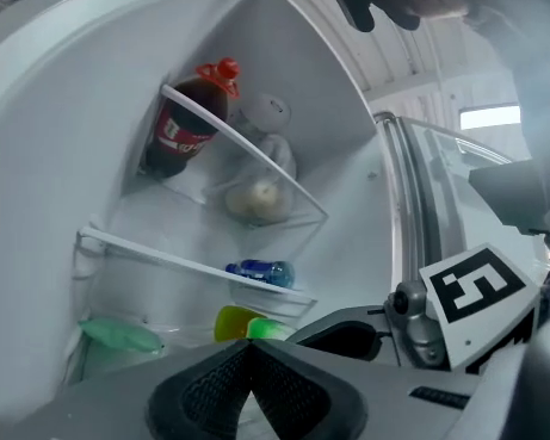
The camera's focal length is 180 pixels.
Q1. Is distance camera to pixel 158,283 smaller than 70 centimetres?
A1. yes

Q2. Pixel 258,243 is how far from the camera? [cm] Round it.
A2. It's roughly 54 centimetres from the lens.

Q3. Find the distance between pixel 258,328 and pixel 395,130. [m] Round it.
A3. Somewhere around 0.56 metres.

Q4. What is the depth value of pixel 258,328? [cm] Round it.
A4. I'd say 30 centimetres.

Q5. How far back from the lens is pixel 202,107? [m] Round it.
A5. 0.21 metres or so.

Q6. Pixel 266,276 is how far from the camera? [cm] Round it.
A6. The camera is 38 centimetres from pixel 266,276.

